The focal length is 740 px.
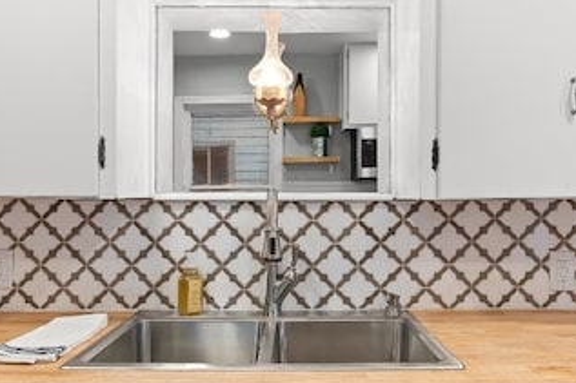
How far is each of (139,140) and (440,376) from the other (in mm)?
1022

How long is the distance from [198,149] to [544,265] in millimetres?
1035

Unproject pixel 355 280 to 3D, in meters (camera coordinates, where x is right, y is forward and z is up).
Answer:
(0.19, 2.11, -0.26)

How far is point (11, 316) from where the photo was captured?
201 centimetres

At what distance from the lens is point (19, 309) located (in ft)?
6.81

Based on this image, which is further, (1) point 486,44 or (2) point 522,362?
(1) point 486,44

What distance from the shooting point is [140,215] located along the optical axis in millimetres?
2097

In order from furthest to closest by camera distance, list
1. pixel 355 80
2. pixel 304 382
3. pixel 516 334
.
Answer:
pixel 355 80 > pixel 516 334 > pixel 304 382

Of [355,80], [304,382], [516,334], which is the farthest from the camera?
[355,80]

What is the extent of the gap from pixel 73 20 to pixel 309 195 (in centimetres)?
76

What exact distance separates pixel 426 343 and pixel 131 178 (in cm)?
84

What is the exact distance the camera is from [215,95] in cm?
207

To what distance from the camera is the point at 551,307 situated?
83.5 inches

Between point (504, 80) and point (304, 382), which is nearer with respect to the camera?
point (304, 382)

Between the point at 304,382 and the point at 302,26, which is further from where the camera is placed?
the point at 302,26

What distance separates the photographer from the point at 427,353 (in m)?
1.66

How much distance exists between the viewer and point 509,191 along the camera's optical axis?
1.80m

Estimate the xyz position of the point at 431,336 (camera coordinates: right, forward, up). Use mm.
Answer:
(331, 1706, -338)

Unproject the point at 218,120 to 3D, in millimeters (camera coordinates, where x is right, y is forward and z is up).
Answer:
(-195, 2071, 197)

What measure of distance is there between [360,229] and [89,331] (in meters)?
0.83

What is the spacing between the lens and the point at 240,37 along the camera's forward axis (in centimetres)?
207

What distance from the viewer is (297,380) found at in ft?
4.30

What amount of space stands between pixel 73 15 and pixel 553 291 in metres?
1.50
